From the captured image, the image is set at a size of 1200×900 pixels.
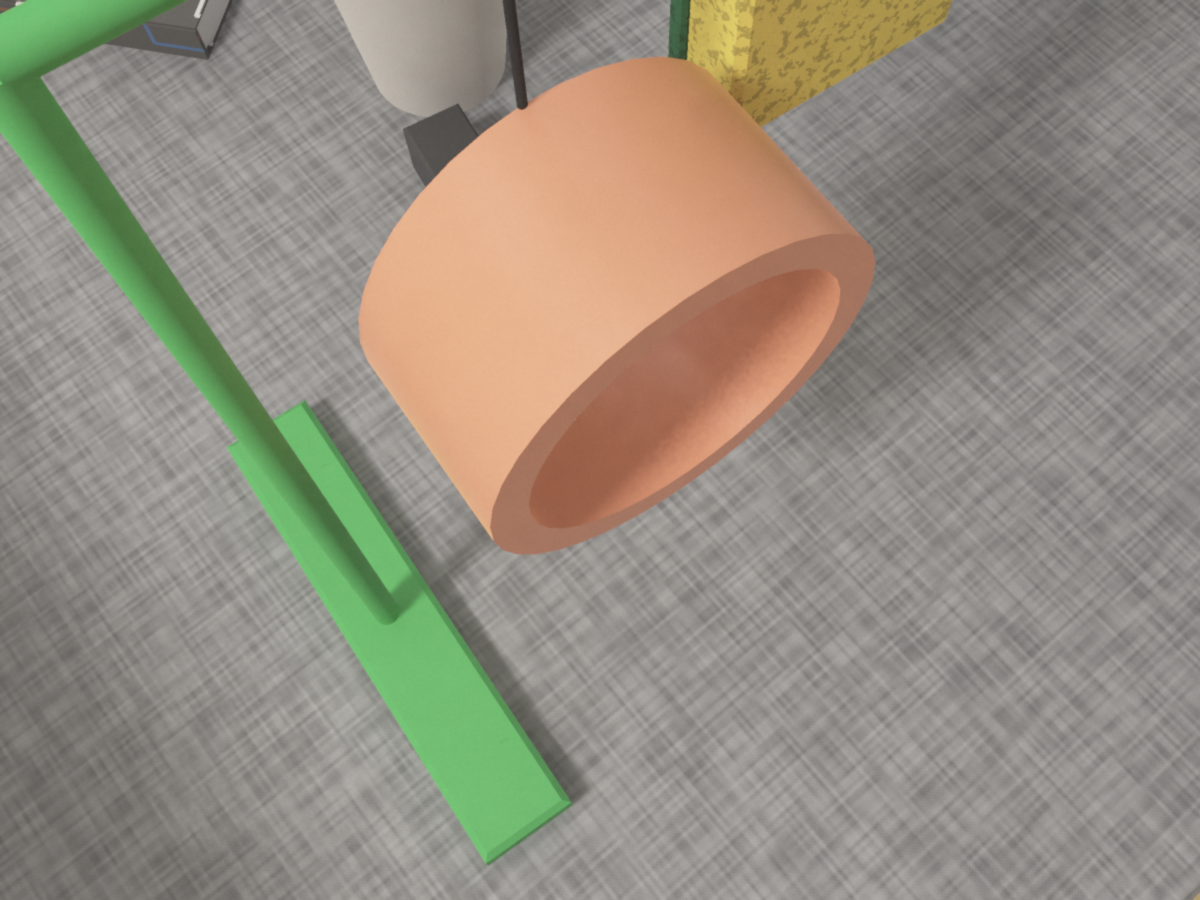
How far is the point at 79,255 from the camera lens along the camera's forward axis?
1.464 feet

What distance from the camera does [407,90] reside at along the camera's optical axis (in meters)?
0.450

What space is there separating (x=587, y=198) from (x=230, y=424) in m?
0.084

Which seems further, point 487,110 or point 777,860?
point 487,110

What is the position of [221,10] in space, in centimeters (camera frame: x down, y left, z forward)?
(-17.6, 15.1, 48.7)

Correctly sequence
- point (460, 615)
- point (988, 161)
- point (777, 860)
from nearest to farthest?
point (777, 860) → point (460, 615) → point (988, 161)

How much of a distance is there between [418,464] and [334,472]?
0.095ft

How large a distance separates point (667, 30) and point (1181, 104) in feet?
0.647

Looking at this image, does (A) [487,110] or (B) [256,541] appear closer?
(B) [256,541]

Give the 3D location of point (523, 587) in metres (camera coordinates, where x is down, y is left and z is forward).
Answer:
(0.045, 0.025, 0.394)

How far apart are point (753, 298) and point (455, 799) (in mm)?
179

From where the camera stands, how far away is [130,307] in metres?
0.437

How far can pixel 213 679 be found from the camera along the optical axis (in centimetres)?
38.5

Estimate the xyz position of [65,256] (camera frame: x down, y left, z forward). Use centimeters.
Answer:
(-7.1, 19.6, 44.6)

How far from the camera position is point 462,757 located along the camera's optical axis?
36.2cm

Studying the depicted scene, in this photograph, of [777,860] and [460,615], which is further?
[460,615]

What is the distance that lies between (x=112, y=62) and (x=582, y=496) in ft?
1.073

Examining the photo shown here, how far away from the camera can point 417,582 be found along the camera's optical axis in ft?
1.256

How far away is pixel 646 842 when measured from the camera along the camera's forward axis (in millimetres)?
363

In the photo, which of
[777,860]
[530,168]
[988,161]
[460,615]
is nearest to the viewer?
[530,168]

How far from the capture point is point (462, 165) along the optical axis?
21.3 centimetres

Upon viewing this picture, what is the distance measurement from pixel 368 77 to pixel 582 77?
11.11 inches

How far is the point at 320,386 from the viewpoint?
0.423 meters
